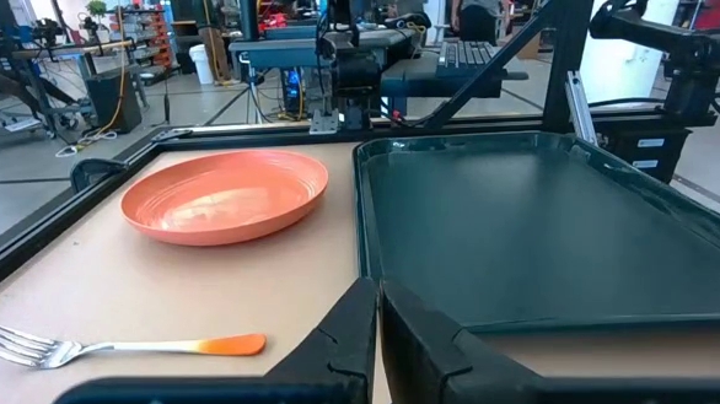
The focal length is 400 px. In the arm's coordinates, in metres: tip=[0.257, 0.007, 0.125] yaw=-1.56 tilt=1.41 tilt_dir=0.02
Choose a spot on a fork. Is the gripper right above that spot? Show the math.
Fork: at (117, 350)
Where the gripper would land: below the picture
Gap right in the picture ≈ -0.191 m
Gap up in the picture ≈ 0.131 m
Picture right, in the arm's axes = (cos(yaw), sin(yaw)) = (cos(-1.56), sin(-1.56)) = (0.011, -1.000)
Picture up, in the arm's axes = (-sin(yaw), cos(yaw)) = (1.000, 0.011)
Move = gap right * picture right + gap up * picture up = -0.191 * (0.011, -1.000) + 0.131 * (1.000, 0.011) = (0.129, 0.192) m
Goal = tip + move = (0.257, 0.007) + (0.129, 0.192) = (0.386, 0.199) m
Length of the move = sqrt(0.129^2 + 0.192^2) = 0.231 m
Lined up (within 0.02 m)? 0.231 >= 0.02, so no
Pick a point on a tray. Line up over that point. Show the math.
Tray: at (533, 233)
Where the gripper would land: below the picture
Gap right in the picture ≈ 0.179 m
Gap up in the picture ≈ 0.264 m
Picture right, in the arm's axes = (cos(yaw), sin(yaw)) = (cos(-1.56), sin(-1.56)) = (0.011, -1.000)
Picture up, in the arm's axes = (-sin(yaw), cos(yaw)) = (1.000, 0.011)
Move = gap right * picture right + gap up * picture up = 0.179 * (0.011, -1.000) + 0.264 * (1.000, 0.011) = (0.266, -0.176) m
Goal = tip + move = (0.257, 0.007) + (0.266, -0.176) = (0.523, -0.169) m
Length of the move = sqrt(0.266^2 + (-0.176)^2) = 0.319 m
Lined up to begin with (within 0.02 m)? 0.319 >= 0.02, so no
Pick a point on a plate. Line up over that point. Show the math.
Plate: at (227, 198)
Where the gripper would land: below the picture
Gap right in the picture ≈ -0.164 m
Gap up in the picture ≈ 0.375 m
Picture right, in the arm's axes = (cos(yaw), sin(yaw)) = (cos(-1.56), sin(-1.56)) = (0.011, -1.000)
Picture up, in the arm's axes = (-sin(yaw), cos(yaw)) = (1.000, 0.011)
Move = gap right * picture right + gap up * picture up = -0.164 * (0.011, -1.000) + 0.375 * (1.000, 0.011) = (0.373, 0.168) m
Goal = tip + move = (0.257, 0.007) + (0.373, 0.168) = (0.630, 0.175) m
Length of the move = sqrt(0.373^2 + 0.168^2) = 0.409 m
Lined up to begin with (within 0.02 m)? 0.409 >= 0.02, so no
